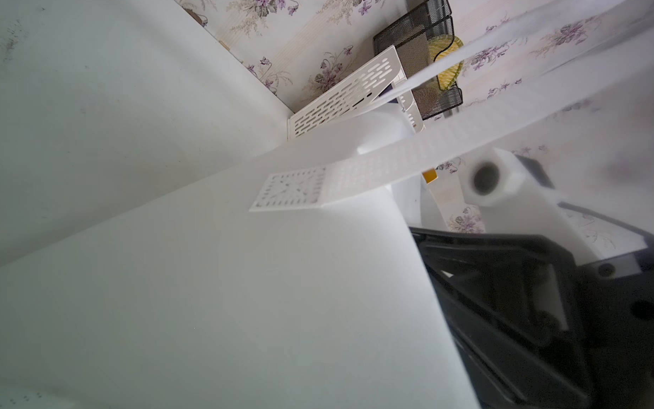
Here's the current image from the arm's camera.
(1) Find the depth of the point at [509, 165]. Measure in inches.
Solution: approx. 5.9 in
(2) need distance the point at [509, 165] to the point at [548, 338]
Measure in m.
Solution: approx. 0.095 m
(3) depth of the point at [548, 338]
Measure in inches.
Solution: approx. 3.7 in
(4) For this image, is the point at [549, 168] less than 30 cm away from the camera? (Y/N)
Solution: N
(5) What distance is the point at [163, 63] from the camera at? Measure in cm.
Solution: approx. 32.4 cm
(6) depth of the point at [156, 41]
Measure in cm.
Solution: approx. 32.7 cm
